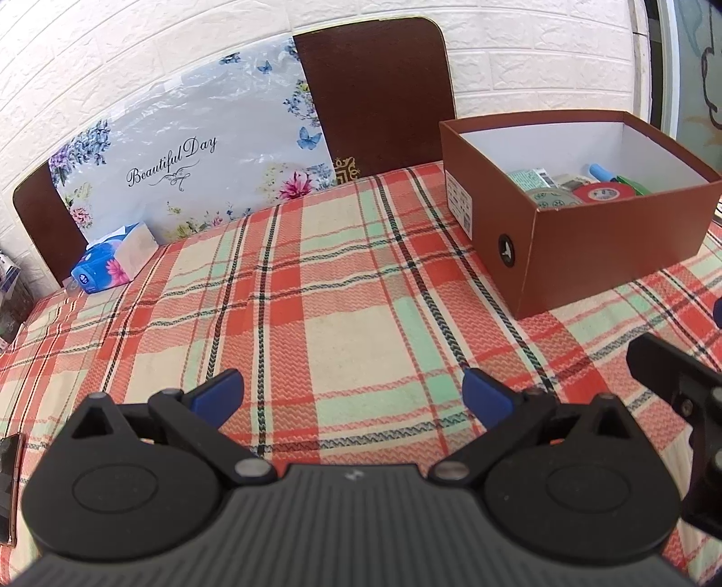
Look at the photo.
* **point x=304, y=308 range from camera:** 30.9 cm.
* **distance from camera to point x=514, y=155:** 32.6 cm.
* **the pale floral bag at x=190, y=158 to point x=514, y=155 dist:** 44.6 cm.
* **est. distance the box at x=605, y=244 to the tissue pack at x=108, y=267:** 59.6 cm.
* **the box at x=605, y=244 z-depth:** 19.5 cm.
